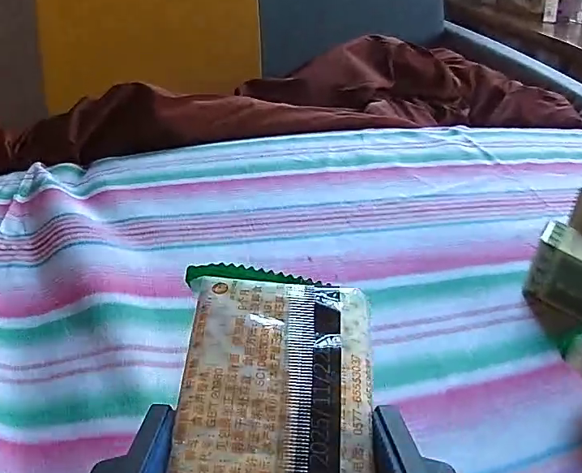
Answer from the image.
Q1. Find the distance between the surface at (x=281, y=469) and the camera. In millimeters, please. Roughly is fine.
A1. 98 mm

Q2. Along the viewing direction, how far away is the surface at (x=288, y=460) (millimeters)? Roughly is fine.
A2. 99 mm

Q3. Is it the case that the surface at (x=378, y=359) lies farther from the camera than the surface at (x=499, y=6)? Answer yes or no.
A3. no

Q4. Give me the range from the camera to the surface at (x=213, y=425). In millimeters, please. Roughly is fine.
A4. 105 mm

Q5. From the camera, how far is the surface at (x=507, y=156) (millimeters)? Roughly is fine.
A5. 367 mm

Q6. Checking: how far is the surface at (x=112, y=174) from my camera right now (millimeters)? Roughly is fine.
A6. 318 mm

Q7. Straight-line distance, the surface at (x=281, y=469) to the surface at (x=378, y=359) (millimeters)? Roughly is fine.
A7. 100 mm

